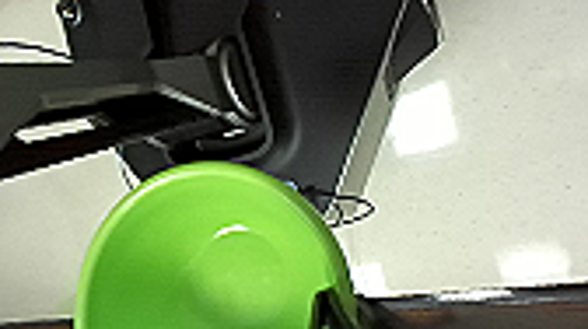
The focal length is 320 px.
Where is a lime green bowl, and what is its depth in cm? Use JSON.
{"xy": [215, 257], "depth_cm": 18.2}
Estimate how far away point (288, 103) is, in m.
0.452
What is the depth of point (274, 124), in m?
0.457
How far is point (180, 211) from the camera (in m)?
0.171
